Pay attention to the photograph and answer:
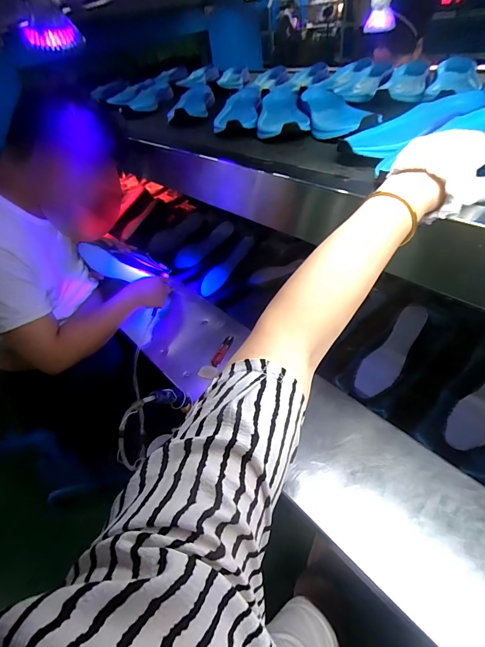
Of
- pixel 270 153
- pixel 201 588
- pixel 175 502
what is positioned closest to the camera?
pixel 201 588

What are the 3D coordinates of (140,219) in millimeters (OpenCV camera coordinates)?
(-429, -438, 1387)

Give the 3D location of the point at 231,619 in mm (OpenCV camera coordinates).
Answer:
(-5, 124, 138)

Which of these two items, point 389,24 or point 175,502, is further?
point 389,24

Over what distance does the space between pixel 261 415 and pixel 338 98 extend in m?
0.73

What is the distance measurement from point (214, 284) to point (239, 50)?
48.21 inches

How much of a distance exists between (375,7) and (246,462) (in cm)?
142.0

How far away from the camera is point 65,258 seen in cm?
85.6

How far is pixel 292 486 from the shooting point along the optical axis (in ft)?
1.91

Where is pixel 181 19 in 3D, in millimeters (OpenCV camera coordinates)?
(-241, -1202, 1312)

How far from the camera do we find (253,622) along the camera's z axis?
146mm

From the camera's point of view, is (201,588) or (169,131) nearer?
(201,588)

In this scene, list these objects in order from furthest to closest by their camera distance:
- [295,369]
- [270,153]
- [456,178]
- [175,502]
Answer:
[270,153], [456,178], [295,369], [175,502]

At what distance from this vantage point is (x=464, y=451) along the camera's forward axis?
0.62 meters

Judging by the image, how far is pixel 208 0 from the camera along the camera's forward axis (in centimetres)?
134.4

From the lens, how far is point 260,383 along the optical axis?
8.70 inches

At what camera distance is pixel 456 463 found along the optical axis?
62.6 cm

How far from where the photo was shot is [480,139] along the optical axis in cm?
36.3

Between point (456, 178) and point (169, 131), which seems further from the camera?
point (169, 131)

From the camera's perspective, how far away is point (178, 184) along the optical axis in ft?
2.62

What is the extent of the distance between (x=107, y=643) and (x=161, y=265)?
3.259 ft

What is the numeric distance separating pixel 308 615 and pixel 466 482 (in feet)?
1.17

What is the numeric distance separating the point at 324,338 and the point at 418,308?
598mm
